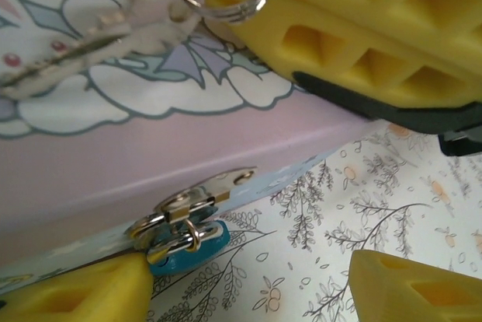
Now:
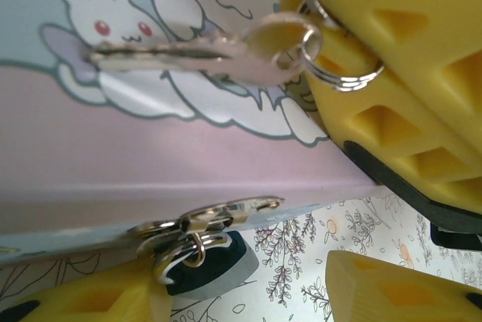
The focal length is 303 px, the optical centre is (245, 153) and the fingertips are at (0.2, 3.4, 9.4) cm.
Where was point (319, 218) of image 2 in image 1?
[334, 167]
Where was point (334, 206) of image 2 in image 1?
[350, 153]
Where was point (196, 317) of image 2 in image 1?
[221, 268]
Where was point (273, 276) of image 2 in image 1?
[293, 225]
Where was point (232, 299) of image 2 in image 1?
[254, 249]
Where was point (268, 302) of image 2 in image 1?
[291, 248]
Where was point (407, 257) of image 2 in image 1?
[440, 192]
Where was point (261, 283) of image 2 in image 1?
[281, 232]
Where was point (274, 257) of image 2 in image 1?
[291, 207]
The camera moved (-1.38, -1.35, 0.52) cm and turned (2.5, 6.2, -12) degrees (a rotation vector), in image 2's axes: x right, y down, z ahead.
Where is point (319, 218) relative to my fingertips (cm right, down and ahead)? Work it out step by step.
Match in image 1: (334, 167)
Lens distortion: small
Corrected for the turn = (334, 167) rotated by (-2.5, -6.2, 12) degrees = (294, 194)
Disparity in x = 294 - 319 = -25 px
Pixels from centre = 294 - 245 = 49 px
Depth = (focal length × move right - pixels from centre × move ahead) / disparity = (303 × (-1.38) - 49 × 0.52) / (-25) = (-418.14 - 25.48) / (-25) = -443.62 / (-25) = 17.7 cm
Right of the camera = (x - centre x) × depth / focal length = (319 - 245) × 17.7 / 303 = 4.3 cm
Down from the camera = (y - centre y) × depth / focal length = (218 - 153) × 17.7 / 303 = 3.8 cm
From the fingertips = (right, down, depth) - fingertips = (4.3, 3.8, 17.7) - (0.2, 3.4, 9.4) = (4.1, 0.4, 8.3) cm
Would the fingertips close on that exact spot? no
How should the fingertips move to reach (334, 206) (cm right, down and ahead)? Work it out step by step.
Match in image 1: (350, 153)
Lens distortion: small
Corrected for the turn = (350, 153) rotated by (-2.5, -6.2, 12) degrees = (311, 184)
Disparity in x = 311 - 334 = -23 px
Pixels from centre = 311 - 245 = 66 px
Depth = (focal length × move right - pixels from centre × move ahead) / disparity = (303 × (-1.38) - 66 × 0.52) / (-23) = (-418.14 - 34.32) / (-23) = -452.46 / (-23) = 19.7 cm
Right of the camera = (x - centre x) × depth / focal length = (334 - 245) × 19.7 / 303 = 5.8 cm
Down from the camera = (y - centre y) × depth / focal length = (206 - 153) × 19.7 / 303 = 3.4 cm
From the fingertips = (right, down, depth) - fingertips = (5.8, 3.4, 19.7) - (0.2, 3.4, 9.4) = (5.6, 0.0, 10.3) cm
Would the fingertips close on that exact spot? no
